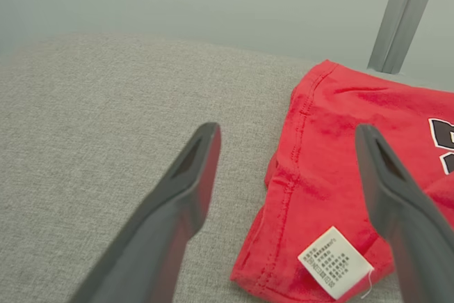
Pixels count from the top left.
how far away is the small white care label at (331, 258) from the camera in this shot
(Unit: cm) Digits only.
17.3
How wide does the hand have to open to take the small white care label at (331, 258)? (Unit: cm) Digits only.
3.1
